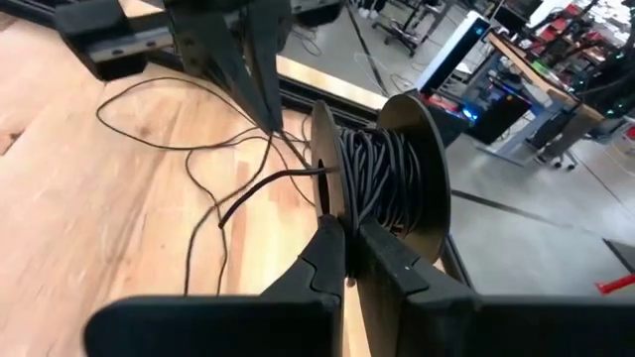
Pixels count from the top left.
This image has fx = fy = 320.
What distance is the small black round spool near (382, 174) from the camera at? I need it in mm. 114 mm
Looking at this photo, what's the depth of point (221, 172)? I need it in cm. 40.7 cm
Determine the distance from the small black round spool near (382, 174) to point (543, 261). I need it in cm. 271.4 cm
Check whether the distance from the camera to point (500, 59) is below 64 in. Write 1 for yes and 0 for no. 0
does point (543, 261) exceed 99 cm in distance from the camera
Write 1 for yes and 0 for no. 1
